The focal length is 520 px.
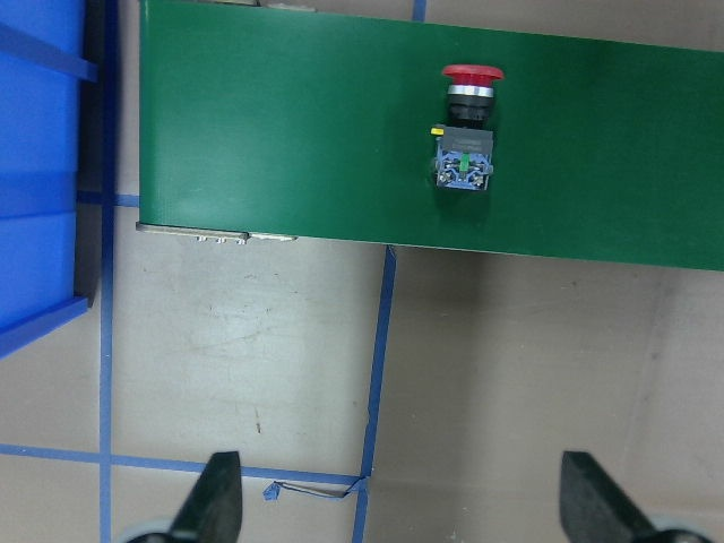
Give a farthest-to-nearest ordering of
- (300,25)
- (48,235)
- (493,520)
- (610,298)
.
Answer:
(493,520)
(610,298)
(48,235)
(300,25)

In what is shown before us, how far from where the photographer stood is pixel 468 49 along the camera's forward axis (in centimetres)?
35.3

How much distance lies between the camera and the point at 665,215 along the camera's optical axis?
37.4cm

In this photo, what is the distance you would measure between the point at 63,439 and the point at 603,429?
494 millimetres

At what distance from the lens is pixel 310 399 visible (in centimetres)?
47.3

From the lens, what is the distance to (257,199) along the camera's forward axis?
0.370 meters

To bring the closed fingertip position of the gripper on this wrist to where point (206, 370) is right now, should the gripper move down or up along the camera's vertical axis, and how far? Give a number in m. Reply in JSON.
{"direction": "down", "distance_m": 0.029}

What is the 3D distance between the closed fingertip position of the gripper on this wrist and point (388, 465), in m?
0.348

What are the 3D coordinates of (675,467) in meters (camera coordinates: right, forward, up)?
(0.292, 0.491, -0.182)

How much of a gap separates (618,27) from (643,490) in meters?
0.413

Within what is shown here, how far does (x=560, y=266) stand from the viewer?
45.2 cm

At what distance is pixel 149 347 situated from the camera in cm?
46.2

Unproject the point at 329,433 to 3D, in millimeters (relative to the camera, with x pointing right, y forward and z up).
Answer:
(-32, 480, -146)

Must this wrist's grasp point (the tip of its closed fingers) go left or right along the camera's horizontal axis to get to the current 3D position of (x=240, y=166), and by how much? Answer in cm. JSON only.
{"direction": "left", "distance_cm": 9.9}

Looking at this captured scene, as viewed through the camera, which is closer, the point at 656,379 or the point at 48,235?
the point at 48,235

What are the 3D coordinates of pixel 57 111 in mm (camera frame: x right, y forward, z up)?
(-225, 383, 119)

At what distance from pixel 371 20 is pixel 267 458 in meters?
0.377

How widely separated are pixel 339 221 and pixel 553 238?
0.503 feet

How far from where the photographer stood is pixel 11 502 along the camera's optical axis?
0.489 meters

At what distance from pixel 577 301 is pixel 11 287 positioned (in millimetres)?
439

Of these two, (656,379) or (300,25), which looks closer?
(300,25)

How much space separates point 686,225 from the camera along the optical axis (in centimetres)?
37.5

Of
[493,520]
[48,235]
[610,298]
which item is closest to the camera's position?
[48,235]

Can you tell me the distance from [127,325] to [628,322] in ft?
1.444

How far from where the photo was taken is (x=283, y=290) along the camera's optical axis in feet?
1.490

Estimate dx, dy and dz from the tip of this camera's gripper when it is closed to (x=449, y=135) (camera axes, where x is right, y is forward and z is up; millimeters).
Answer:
(43, 180, 147)

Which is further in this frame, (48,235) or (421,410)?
(421,410)
